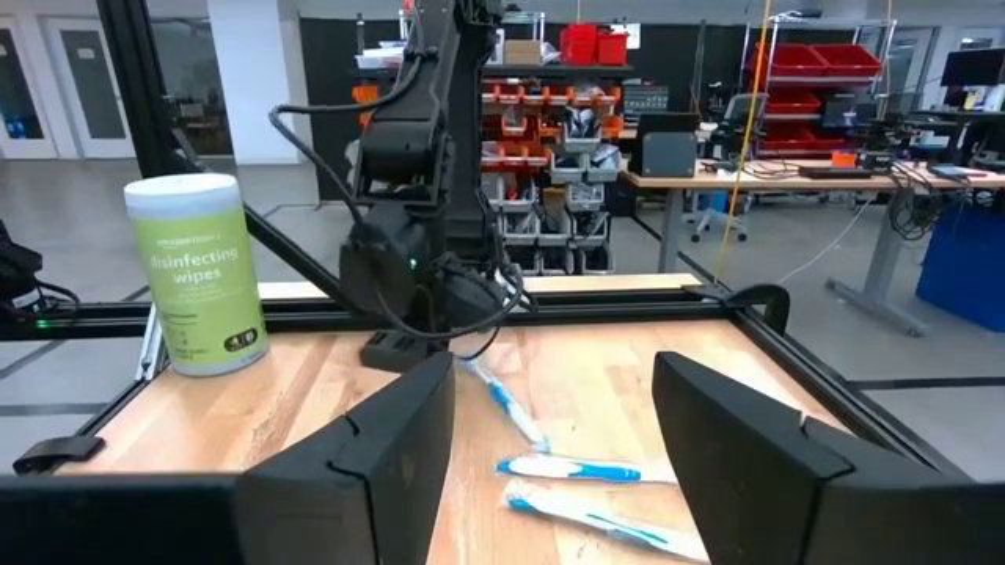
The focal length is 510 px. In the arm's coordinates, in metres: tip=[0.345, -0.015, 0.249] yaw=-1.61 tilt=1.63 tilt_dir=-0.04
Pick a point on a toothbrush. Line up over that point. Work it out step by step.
Toothbrush: pixel (531, 465)
Going straight down, the gripper lands: below the image
Error right in the image ≈ 0.009 m
Error up in the image ≈ 0.270 m
Image right, in the arm's axes = (cos(yaw), sin(yaw)) = (cos(-1.61), sin(-1.61)) = (-0.039, -0.999)
Image up, in the arm's axes = (-sin(yaw), cos(yaw)) = (0.999, -0.039)
Move = error right * image right + error up * image up = 0.009 * (-0.039, -0.999) + 0.270 * (0.999, -0.039) = (0.269, -0.020) m
Target = tip + move = (0.345, -0.015) + (0.269, -0.020) = (0.614, -0.035) m
Distance to move = sqrt(0.269^2 + (-0.020)^2) = 0.270 m
Lined up to begin with (within 0.02 m)? 0.270 >= 0.02, so no
